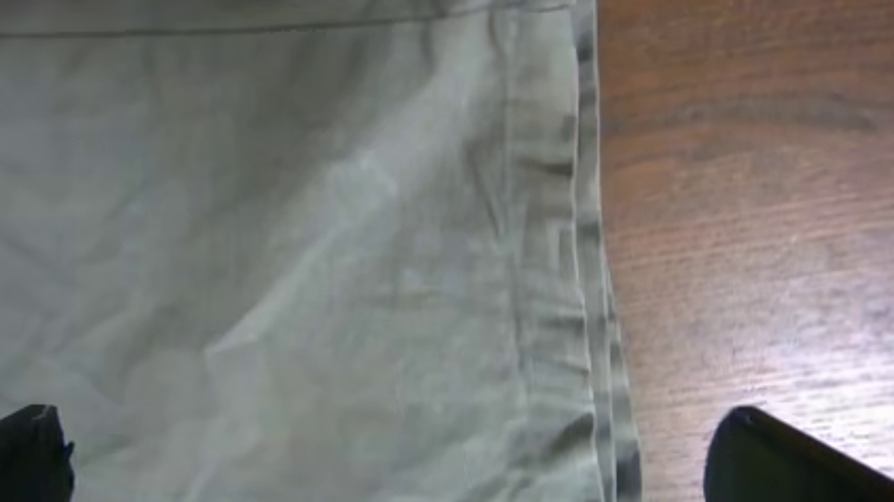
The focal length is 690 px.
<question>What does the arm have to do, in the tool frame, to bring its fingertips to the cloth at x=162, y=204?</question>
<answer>7.2 cm to the left, then 2.3 cm down, then 12.2 cm forward</answer>
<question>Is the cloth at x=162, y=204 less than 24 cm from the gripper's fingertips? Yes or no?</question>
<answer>yes</answer>
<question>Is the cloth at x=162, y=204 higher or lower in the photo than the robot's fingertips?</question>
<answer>higher</answer>
